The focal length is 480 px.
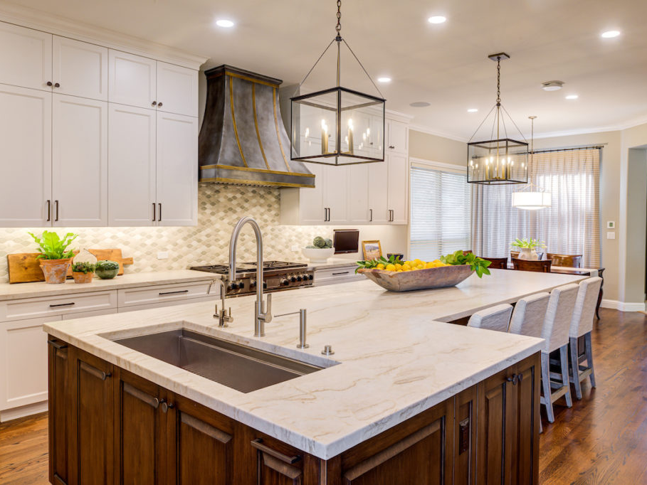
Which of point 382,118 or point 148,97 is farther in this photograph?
point 148,97

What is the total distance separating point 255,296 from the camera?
2.99m

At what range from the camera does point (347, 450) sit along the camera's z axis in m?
1.15

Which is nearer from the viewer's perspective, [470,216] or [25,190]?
[25,190]

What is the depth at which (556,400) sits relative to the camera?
11.3 feet

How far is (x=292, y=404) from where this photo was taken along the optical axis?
124cm

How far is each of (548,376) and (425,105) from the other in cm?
387

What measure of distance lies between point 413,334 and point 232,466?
0.95 metres

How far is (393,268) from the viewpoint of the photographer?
125 inches

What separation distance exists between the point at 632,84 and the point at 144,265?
210 inches

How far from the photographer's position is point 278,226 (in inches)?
219

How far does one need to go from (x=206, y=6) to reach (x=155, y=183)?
60.2 inches

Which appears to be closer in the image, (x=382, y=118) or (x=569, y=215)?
(x=382, y=118)

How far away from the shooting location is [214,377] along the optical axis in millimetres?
2070

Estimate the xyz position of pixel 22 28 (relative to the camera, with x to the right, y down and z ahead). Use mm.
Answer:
(-2099, -1496, 3402)

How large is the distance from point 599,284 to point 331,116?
2704 mm

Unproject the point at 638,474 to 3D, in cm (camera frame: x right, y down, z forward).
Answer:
(172, 127, 262)

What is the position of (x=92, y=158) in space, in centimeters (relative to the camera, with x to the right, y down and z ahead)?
(-179, -65, 377)

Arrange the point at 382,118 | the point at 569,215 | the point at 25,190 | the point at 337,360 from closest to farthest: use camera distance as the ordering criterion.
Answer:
the point at 337,360 → the point at 382,118 → the point at 25,190 → the point at 569,215

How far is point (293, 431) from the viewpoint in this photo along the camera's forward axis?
3.58 ft

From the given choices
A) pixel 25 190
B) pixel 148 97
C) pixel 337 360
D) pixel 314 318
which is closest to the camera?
pixel 337 360

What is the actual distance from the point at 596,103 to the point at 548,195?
4.32 feet

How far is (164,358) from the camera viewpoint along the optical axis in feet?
7.19
